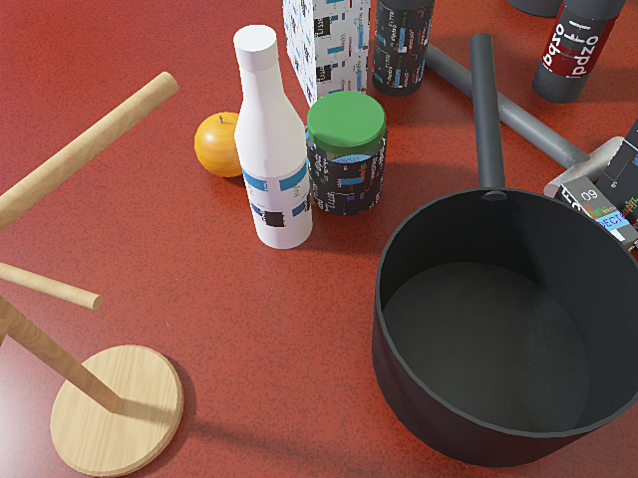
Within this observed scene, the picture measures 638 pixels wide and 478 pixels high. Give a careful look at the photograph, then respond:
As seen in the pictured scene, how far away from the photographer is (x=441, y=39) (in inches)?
28.63

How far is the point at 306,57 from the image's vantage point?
0.600 m

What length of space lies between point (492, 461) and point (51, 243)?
0.477 metres

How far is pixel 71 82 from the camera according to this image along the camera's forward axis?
0.705 m

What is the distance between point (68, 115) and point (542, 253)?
22.88 inches

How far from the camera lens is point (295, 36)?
63.2 cm

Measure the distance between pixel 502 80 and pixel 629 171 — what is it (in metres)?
0.239

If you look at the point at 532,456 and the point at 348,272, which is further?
the point at 348,272

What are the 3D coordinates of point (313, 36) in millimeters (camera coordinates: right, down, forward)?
(-6, -206, 536)

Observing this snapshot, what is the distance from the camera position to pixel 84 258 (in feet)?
1.802

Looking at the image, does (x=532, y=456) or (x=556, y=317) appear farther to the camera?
(x=556, y=317)

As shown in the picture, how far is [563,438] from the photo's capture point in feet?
1.094

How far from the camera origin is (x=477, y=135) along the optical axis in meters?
0.467

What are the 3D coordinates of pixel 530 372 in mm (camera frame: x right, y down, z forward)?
(186, 117, 462)

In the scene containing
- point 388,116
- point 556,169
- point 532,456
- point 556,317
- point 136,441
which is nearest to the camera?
point 532,456

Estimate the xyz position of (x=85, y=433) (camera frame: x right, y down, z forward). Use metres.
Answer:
(-0.194, 0.162, 0.437)

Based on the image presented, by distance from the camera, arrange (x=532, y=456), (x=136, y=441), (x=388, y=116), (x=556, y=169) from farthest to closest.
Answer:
(x=388, y=116) > (x=556, y=169) > (x=136, y=441) > (x=532, y=456)

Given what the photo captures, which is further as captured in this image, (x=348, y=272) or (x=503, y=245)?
(x=348, y=272)

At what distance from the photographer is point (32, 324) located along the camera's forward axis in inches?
12.51

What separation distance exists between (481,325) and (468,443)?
137 millimetres

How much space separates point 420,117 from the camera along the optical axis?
0.646m

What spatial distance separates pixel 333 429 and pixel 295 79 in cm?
44.8

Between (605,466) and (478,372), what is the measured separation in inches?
4.62
